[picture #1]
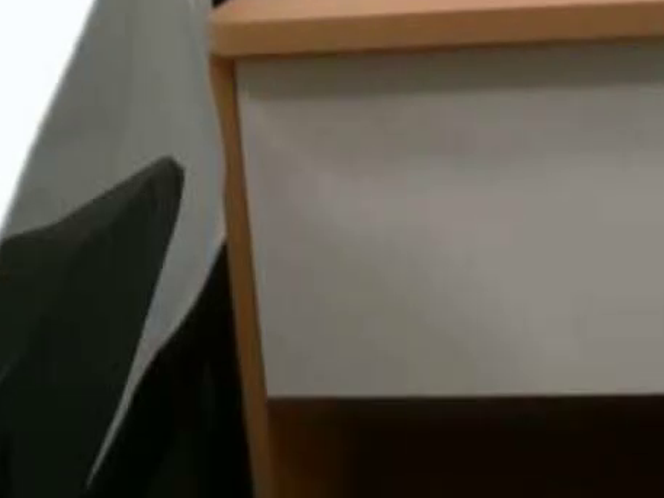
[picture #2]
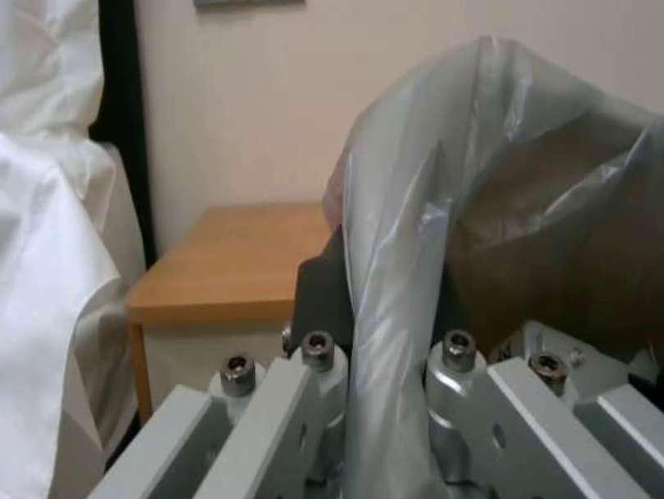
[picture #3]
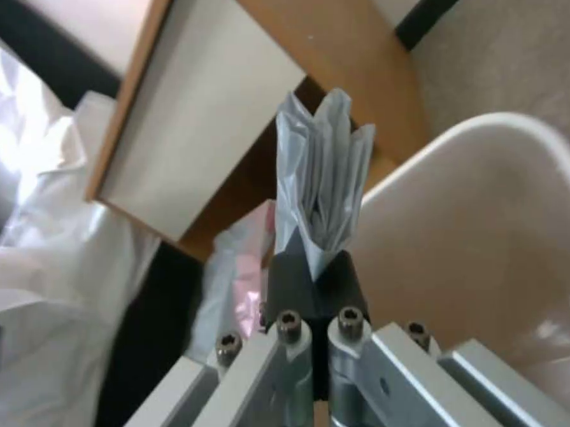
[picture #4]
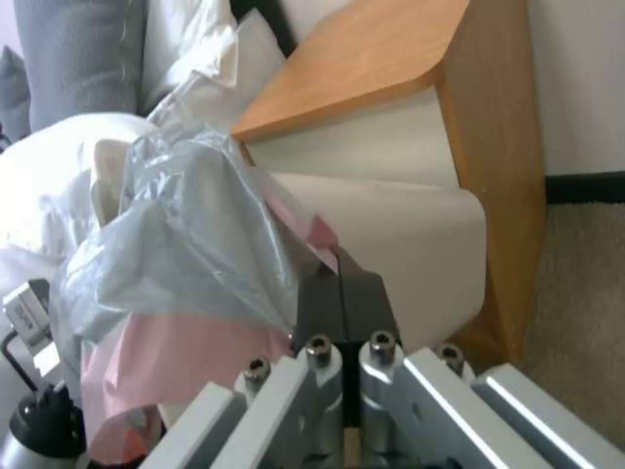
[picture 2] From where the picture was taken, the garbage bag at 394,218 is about 109 mm away.
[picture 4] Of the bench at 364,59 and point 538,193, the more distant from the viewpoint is point 538,193.
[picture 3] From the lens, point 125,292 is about 573 mm away.
